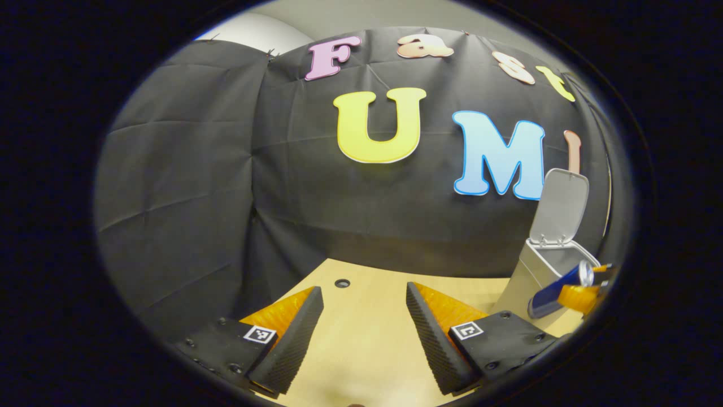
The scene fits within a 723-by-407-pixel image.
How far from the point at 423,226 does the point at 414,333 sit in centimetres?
39.7

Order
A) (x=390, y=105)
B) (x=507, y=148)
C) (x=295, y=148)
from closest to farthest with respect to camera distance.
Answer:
(x=507, y=148) < (x=390, y=105) < (x=295, y=148)

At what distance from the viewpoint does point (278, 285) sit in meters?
0.887

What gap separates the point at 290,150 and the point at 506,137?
83.9 centimetres

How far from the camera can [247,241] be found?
0.812 m

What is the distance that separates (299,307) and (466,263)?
0.621 meters

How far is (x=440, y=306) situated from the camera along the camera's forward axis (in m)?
0.095

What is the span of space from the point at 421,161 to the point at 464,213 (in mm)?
240

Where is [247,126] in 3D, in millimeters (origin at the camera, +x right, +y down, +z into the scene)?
(-606, -492, 712)

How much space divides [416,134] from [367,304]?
65.4 cm

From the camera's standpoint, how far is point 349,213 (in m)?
0.672

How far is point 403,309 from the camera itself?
489 mm

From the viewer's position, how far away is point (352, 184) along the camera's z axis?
64.5 centimetres

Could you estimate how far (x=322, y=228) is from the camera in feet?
2.403

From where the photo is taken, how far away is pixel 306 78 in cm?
60.7

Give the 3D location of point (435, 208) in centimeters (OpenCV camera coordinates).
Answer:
(24.3, -0.3, 56.8)

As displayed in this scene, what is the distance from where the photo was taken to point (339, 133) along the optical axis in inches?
24.04

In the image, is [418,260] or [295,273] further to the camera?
[295,273]

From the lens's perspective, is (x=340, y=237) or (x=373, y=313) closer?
(x=373, y=313)

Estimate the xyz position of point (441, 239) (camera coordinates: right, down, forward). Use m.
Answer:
(0.275, 0.122, 0.583)

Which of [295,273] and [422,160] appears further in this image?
[295,273]

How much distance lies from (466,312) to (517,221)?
535mm

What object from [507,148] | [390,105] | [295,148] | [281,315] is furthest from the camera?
[295,148]
